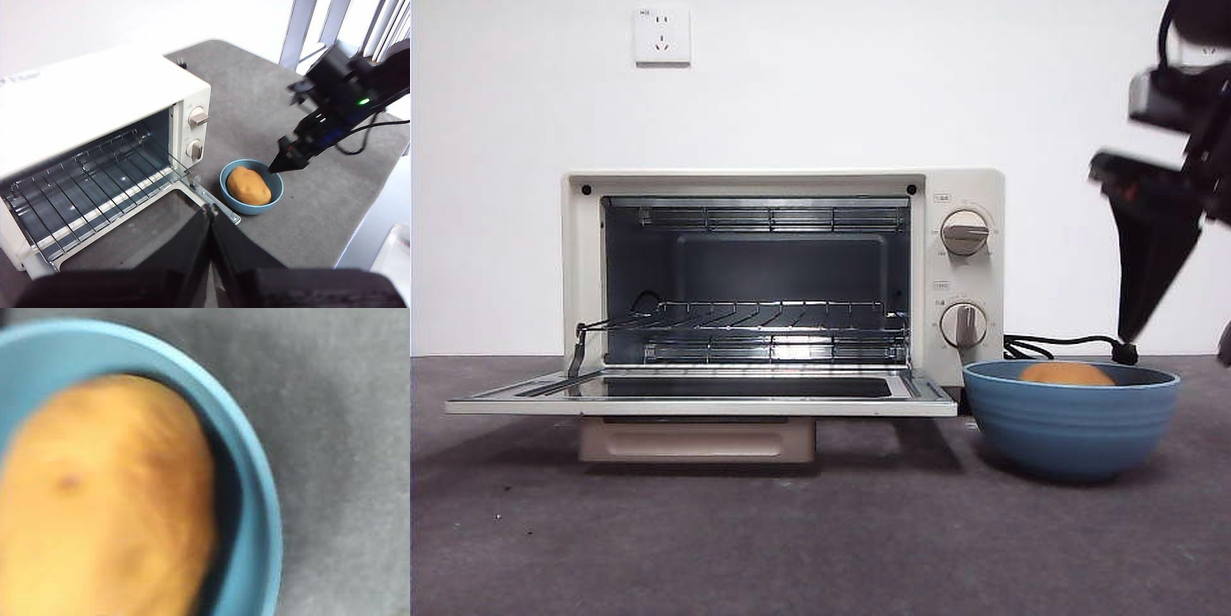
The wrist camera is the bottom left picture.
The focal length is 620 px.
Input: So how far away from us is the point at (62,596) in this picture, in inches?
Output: approximately 6.4 inches
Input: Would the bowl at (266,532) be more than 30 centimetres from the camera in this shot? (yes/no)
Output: no
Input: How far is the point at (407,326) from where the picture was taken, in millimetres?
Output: approximately 205 millimetres
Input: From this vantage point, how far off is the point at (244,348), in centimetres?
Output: approximately 21.9 centimetres
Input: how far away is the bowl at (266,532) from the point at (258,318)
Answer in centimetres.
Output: approximately 8.9 centimetres
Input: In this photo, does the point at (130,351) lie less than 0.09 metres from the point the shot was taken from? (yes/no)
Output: no
